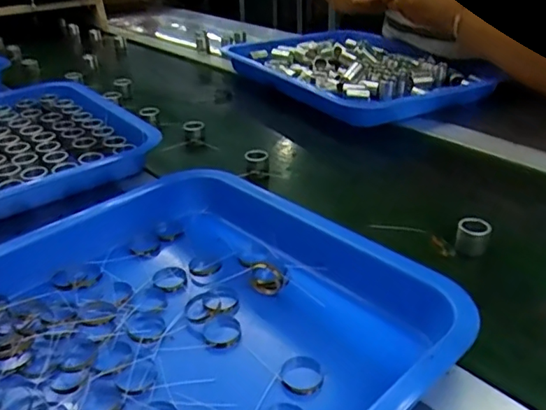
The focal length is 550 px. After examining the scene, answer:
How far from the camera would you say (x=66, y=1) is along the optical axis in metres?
1.12

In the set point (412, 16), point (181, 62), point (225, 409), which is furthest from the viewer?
point (181, 62)

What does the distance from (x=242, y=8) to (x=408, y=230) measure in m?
2.51

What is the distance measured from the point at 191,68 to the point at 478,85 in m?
0.51

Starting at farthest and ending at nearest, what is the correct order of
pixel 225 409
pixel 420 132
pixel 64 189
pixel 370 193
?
pixel 420 132 > pixel 370 193 > pixel 64 189 > pixel 225 409

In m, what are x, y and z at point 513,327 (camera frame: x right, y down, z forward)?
(0.162, 0.083, 0.370)

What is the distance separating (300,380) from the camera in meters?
0.33

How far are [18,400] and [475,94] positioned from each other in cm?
64.0

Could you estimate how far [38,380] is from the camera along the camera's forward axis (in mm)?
333

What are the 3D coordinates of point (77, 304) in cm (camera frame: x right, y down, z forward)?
(-13.8, 7.0, 38.6)

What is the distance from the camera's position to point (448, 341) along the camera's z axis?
308mm

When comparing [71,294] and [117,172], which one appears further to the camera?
[117,172]

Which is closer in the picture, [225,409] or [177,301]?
[225,409]

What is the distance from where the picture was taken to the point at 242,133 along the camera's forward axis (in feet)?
2.42

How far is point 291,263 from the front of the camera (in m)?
0.42

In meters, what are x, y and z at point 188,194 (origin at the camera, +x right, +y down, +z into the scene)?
(-0.074, -0.009, 0.479)

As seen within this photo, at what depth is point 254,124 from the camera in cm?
75.0

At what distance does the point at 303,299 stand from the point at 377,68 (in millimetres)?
506

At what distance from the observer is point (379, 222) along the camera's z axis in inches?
19.66

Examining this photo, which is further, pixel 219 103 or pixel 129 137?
pixel 219 103

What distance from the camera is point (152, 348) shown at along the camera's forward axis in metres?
0.35

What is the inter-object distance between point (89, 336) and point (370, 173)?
0.37 metres

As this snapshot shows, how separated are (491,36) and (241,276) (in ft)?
1.77
